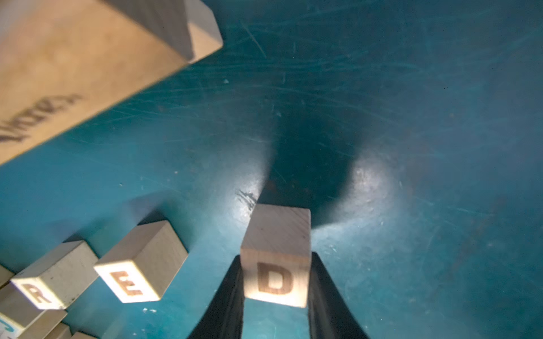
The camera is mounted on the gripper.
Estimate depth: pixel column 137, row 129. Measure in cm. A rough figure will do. 10cm
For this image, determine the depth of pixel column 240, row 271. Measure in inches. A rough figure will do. 3in
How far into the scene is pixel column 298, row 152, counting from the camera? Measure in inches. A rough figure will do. 4in
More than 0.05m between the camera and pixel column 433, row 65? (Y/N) Y
